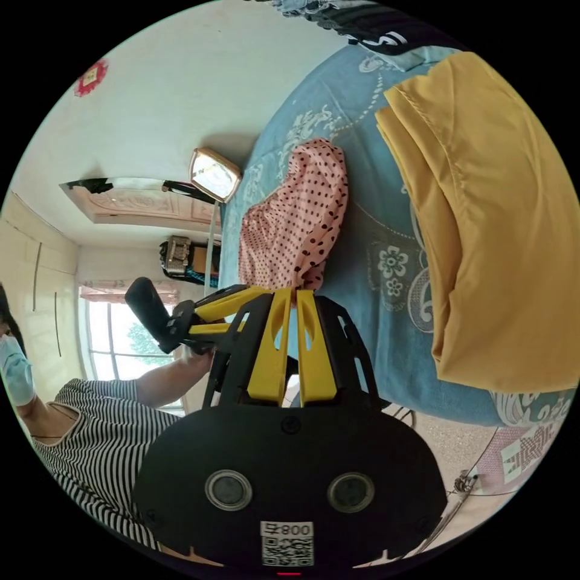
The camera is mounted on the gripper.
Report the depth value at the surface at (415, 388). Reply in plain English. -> By my estimate, the surface at (415, 388) is 150 mm from the camera.
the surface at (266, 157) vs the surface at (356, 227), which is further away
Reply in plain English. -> As for the surface at (266, 157) and the surface at (356, 227), the farther away is the surface at (266, 157).
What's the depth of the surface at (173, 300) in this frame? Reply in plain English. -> The surface at (173, 300) sits 2832 mm from the camera.
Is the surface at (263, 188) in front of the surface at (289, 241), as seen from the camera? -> No
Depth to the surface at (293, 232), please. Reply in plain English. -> Measured from the camera, the surface at (293, 232) is 375 mm away.
